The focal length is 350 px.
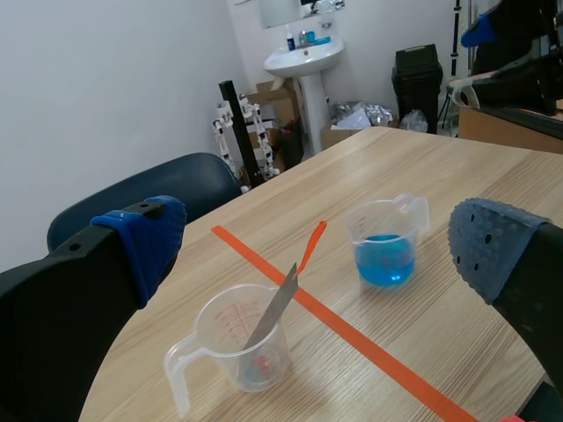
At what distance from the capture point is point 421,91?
7.108ft

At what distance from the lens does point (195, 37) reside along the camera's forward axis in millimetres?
2003

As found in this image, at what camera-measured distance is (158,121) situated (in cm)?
171.7

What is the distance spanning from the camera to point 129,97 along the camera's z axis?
156.2cm

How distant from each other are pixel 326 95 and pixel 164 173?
6.472ft

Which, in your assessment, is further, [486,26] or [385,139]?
[385,139]

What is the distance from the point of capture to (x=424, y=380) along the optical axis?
343 mm

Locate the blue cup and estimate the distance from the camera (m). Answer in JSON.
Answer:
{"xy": [384, 242], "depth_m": 0.406}

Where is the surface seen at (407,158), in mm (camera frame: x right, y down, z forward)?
(266, -126, 745)

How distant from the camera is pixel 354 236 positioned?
18.07 inches

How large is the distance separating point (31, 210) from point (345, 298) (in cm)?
133.9

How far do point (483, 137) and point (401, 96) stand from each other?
1352mm

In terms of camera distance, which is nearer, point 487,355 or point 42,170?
point 487,355

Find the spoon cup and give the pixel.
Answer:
(239,346)

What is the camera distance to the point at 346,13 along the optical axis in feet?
7.341

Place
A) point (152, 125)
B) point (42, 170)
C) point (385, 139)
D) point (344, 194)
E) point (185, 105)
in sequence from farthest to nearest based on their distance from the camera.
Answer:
point (185, 105), point (152, 125), point (42, 170), point (385, 139), point (344, 194)

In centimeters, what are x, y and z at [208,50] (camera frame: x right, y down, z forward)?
(-47.2, -103.2, 212.6)

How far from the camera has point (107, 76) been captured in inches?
57.60

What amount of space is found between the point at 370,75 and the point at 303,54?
19.47 inches
